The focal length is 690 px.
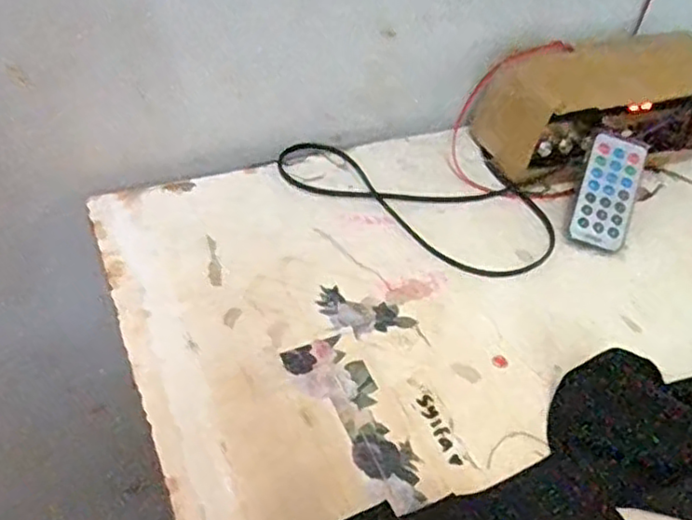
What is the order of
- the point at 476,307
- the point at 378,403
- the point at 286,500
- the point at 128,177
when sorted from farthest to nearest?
the point at 128,177, the point at 476,307, the point at 378,403, the point at 286,500

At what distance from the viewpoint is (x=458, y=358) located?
0.419 metres

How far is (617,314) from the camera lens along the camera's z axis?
456mm

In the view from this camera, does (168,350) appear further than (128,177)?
No

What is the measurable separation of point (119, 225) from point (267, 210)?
10.0 cm

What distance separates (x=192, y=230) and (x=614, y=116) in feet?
1.083

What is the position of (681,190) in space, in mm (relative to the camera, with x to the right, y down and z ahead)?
(262, -54, 547)

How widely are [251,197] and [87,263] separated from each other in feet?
0.526

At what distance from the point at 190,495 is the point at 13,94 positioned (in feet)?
0.841

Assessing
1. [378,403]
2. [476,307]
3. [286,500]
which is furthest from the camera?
[476,307]

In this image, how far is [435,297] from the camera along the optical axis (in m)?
0.449

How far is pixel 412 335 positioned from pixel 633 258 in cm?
17.8

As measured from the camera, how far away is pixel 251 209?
0.478 meters

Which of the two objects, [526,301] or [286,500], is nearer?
[286,500]

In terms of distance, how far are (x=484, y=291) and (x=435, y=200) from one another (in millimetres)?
83

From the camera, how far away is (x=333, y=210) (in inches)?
19.18

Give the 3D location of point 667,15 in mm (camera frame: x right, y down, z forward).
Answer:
(270, -205, 590)

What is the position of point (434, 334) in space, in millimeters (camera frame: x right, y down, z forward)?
(55, 46, 429)

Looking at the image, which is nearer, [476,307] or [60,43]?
[60,43]

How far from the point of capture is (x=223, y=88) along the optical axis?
47.8 centimetres

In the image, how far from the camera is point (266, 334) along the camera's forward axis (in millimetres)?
416

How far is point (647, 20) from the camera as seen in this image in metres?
0.590

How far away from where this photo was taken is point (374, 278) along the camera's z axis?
44.9cm
